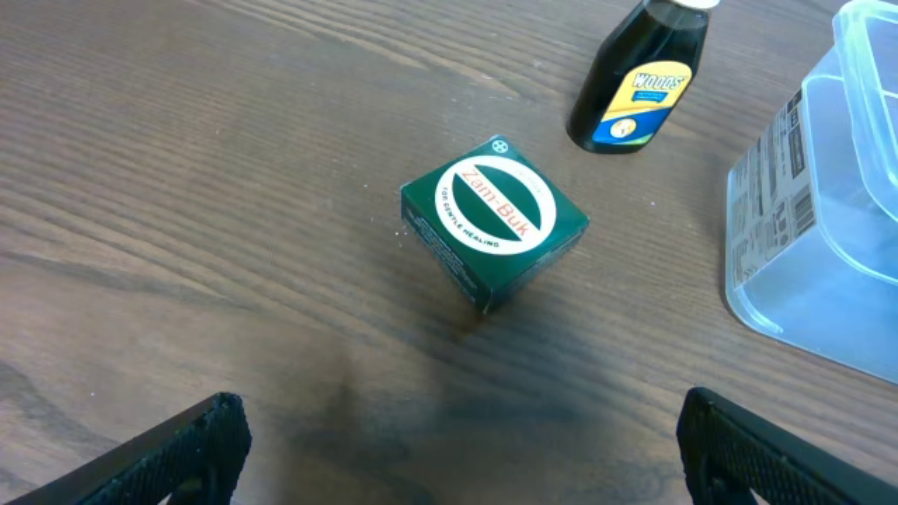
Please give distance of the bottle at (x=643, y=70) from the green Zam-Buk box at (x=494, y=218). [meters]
Approx. 0.106m.
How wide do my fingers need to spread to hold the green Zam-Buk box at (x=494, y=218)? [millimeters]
Approx. 65mm.
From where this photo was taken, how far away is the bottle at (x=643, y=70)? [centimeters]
Approx. 22.2cm.
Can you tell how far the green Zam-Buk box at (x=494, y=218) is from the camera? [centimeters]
Approx. 20.5cm.
